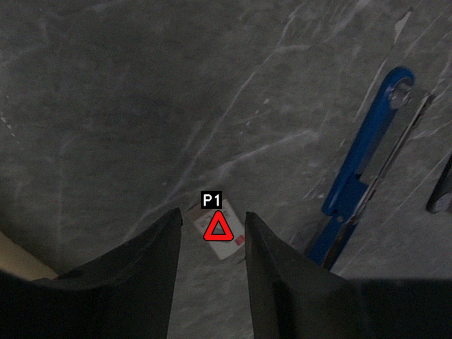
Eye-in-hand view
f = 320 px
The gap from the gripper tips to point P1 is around 4 inches.
